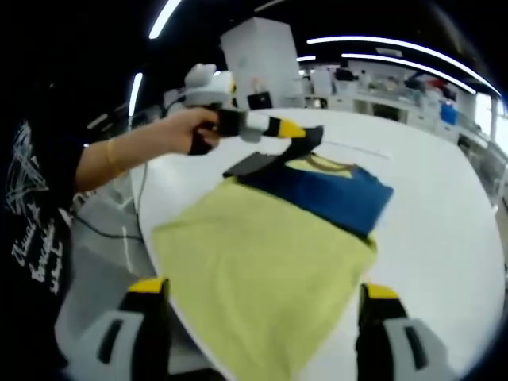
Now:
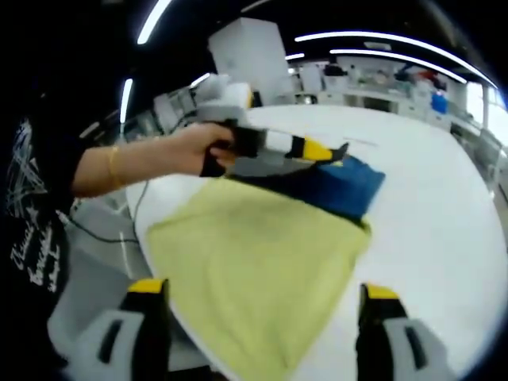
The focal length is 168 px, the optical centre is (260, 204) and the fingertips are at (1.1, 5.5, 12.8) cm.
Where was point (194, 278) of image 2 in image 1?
[199, 282]
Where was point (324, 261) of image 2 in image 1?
[328, 274]
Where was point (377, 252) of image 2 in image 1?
[382, 268]
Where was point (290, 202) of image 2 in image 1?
[297, 211]
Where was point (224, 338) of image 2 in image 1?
[227, 341]
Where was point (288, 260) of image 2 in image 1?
[293, 271]
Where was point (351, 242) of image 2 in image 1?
[356, 257]
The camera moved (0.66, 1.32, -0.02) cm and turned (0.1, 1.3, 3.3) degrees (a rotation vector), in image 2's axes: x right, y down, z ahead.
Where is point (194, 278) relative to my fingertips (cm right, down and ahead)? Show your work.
Match in image 1: (199, 282)
Lens distortion: too large to triangulate
Estimated depth ≈ 20.9 cm
Right of the camera ≈ -9.4 cm
Down from the camera ≈ 10.5 cm
From the fingertips = (right, down, depth) - fingertips = (-9.4, 10.5, 20.9) - (1.1, 5.5, 12.8) = (-10.5, 5.0, 8.1) cm
If I closed now, would that point be between the fingertips? no
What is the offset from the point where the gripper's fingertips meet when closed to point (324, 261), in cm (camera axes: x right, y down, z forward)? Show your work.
Match in image 1: (328, 274)
Lens distortion: too large to triangulate
Estimated depth ≈ 18.2 cm
Right of the camera ≈ 7.6 cm
Down from the camera ≈ 6.8 cm
From the fingertips = (right, down, depth) - fingertips = (7.6, 6.8, 18.2) - (1.1, 5.5, 12.8) = (6.5, 1.3, 5.4) cm
If I closed now, would that point be between the fingertips? no
